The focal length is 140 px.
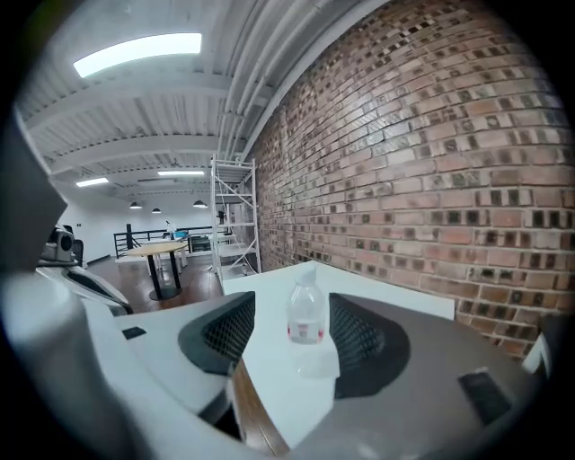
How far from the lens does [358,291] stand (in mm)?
490

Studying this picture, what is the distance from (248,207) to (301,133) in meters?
1.800

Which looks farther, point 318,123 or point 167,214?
point 167,214

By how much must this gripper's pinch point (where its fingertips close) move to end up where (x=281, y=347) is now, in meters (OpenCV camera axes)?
(-0.012, 0.238, 0.160)

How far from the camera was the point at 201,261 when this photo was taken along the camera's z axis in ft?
11.640

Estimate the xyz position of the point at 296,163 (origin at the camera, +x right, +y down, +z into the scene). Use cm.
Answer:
(6.0, -52.3, 104.5)

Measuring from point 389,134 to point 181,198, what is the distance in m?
5.427

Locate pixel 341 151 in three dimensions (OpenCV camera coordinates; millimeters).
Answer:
(290, -424, 666)

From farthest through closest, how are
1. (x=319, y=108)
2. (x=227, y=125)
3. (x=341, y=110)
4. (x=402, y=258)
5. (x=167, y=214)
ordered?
(x=167, y=214) → (x=227, y=125) → (x=319, y=108) → (x=341, y=110) → (x=402, y=258)

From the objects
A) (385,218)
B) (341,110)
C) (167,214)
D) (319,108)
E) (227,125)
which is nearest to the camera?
(385,218)

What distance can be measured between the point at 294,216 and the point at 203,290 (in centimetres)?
201.1

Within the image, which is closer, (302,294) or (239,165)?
(302,294)

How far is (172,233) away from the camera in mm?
2656

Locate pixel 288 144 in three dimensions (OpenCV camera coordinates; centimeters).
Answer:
(-0.6, -76.5, 112.3)

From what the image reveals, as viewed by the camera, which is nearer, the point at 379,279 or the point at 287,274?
the point at 379,279

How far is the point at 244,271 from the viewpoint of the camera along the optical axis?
2.124 meters

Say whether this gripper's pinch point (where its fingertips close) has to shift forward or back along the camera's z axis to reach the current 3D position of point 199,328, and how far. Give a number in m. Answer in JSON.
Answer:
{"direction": "back", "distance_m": 0.060}

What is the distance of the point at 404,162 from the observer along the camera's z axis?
409 mm

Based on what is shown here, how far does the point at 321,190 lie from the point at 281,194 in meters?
0.546

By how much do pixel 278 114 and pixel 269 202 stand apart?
1026 millimetres

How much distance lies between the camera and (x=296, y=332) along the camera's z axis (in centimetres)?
17.5

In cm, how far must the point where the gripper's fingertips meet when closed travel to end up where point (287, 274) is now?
66.0

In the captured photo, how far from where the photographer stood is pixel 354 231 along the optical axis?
0.656 meters

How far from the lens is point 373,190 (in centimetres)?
54.8

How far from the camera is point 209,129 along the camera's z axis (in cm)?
222.1

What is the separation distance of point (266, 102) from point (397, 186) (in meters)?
1.999

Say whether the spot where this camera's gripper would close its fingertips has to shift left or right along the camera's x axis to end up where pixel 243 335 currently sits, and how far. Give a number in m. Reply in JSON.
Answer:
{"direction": "left", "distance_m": 0.025}
